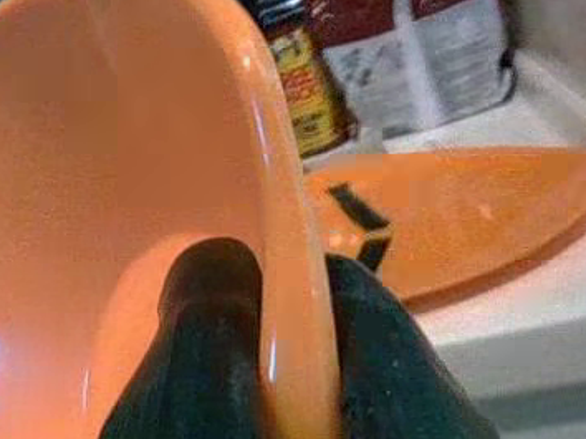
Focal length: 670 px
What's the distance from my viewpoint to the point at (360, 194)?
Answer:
Roughly 49.0 centimetres
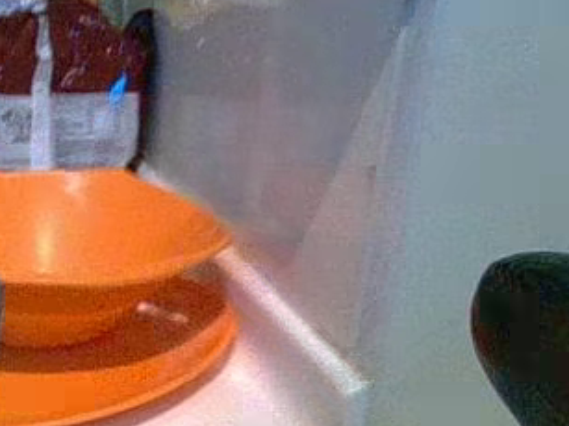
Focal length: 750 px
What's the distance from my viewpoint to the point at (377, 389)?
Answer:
Roughly 28.8 centimetres
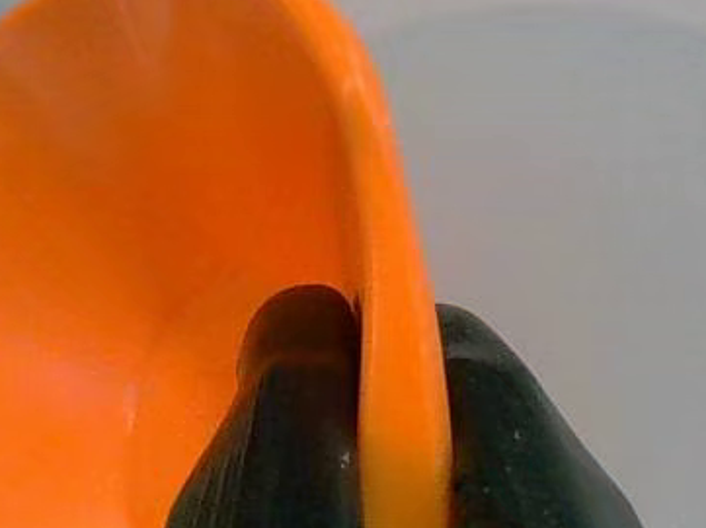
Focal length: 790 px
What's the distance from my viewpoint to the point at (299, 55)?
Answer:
Roughly 9.0 centimetres
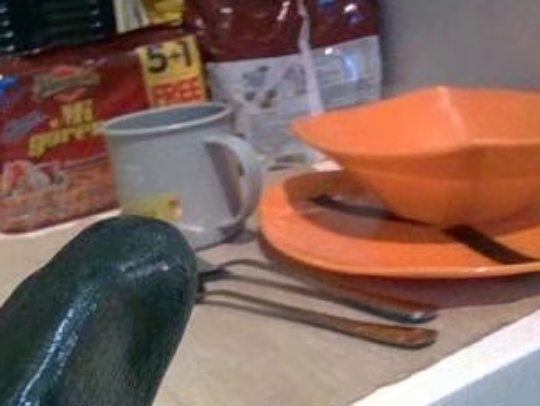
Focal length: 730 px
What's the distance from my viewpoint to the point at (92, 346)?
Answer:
Roughly 7.4 centimetres
